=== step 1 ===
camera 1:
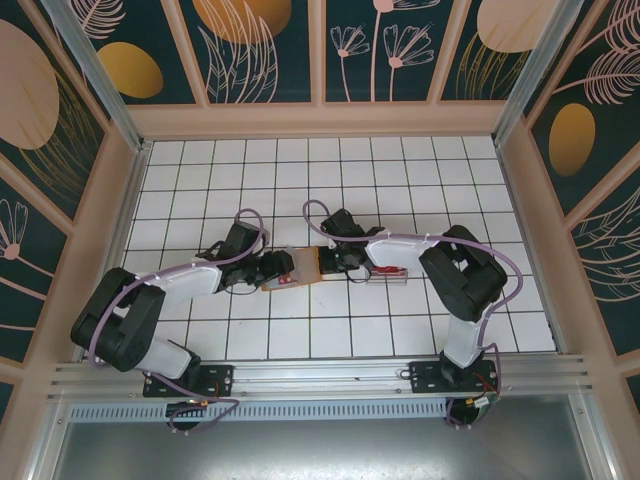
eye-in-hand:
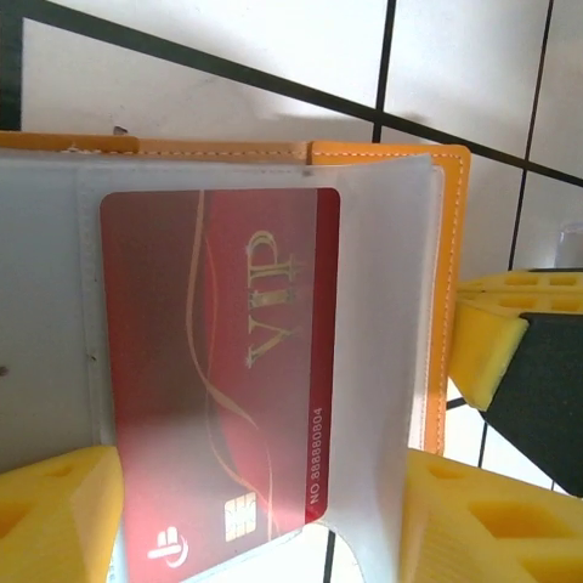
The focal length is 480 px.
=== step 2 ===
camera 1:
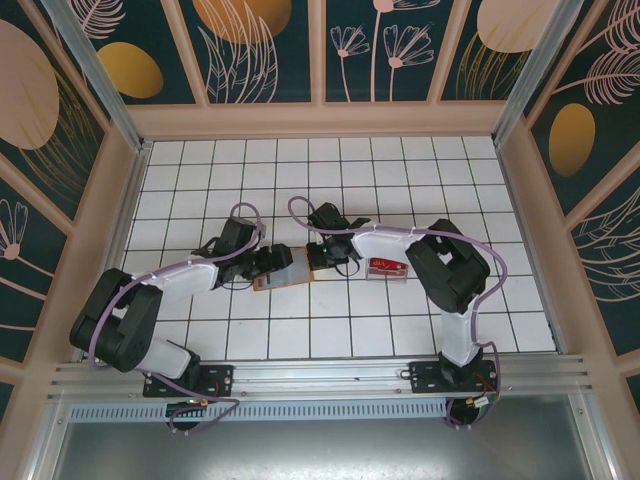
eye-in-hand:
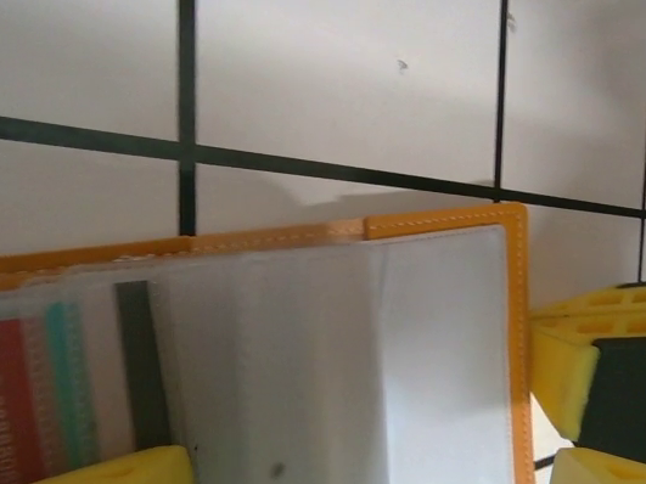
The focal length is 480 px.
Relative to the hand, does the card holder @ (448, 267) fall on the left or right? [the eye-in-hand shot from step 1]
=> Right.
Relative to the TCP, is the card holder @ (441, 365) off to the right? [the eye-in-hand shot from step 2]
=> Yes.
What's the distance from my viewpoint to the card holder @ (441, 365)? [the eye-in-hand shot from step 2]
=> 13.8 centimetres.
